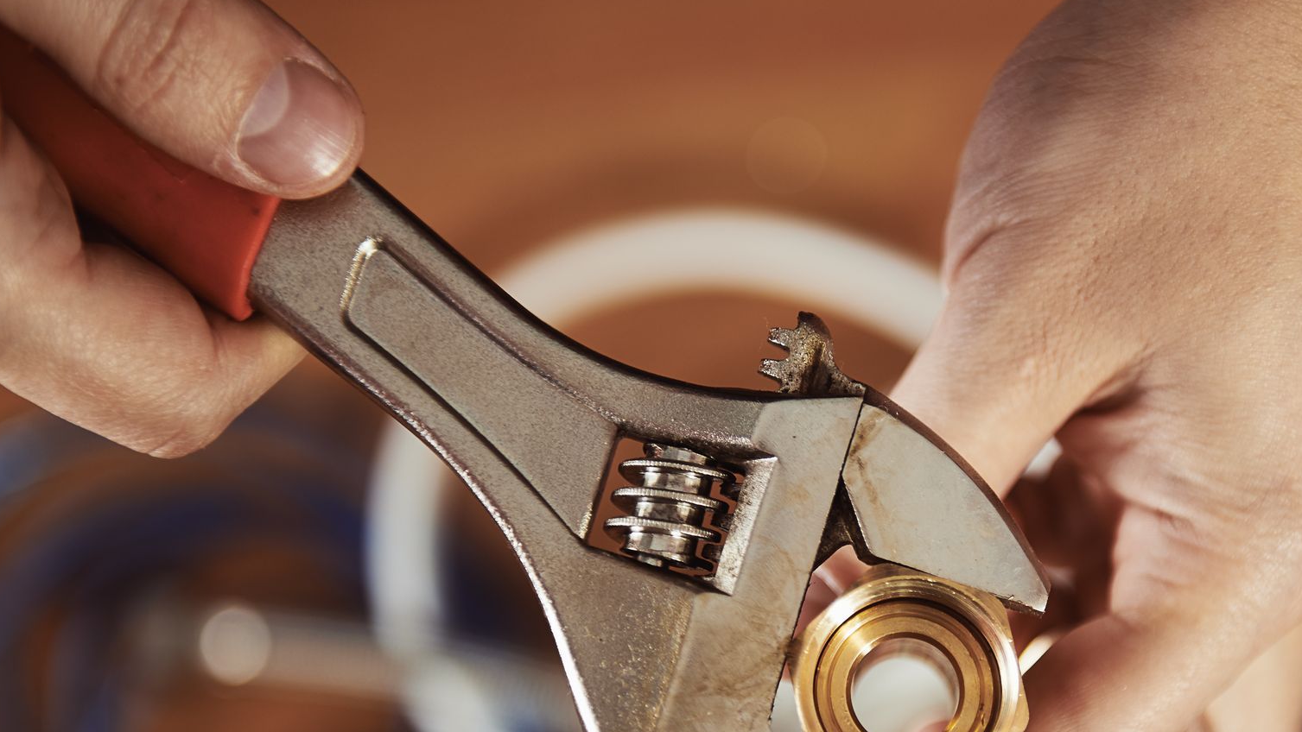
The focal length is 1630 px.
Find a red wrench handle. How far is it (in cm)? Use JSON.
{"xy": [134, 179], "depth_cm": 21.1}
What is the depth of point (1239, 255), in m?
0.213
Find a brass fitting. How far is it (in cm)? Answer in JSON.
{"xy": [925, 634], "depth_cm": 19.5}
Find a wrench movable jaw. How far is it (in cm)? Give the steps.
Position in the image: (933, 510)
Endpoints: (854, 438), (1043, 609)
Apparent size = √((1043 − 854)² + (609 − 438)²) = 255 px
Real size ≈ 3.1 cm
Distance = focal length × real size / apparent size = 1630 × 3.1 / 255 = 19.8 cm
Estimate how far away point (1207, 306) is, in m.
0.214
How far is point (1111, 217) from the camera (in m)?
0.215
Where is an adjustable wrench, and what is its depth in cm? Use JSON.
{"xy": [556, 469], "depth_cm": 20.2}
